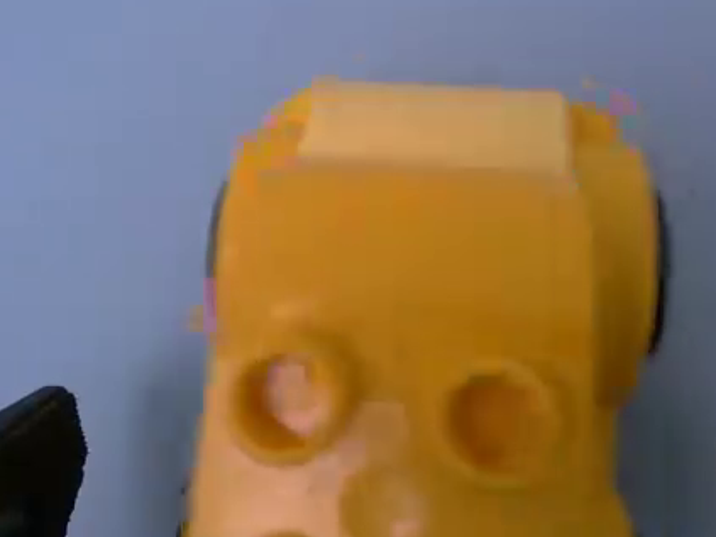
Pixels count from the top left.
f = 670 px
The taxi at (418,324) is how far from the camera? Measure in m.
It's about 0.069 meters away.

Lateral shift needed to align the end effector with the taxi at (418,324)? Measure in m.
That's 0.002 meters right.

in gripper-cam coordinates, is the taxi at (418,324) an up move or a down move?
Up from the camera's view.

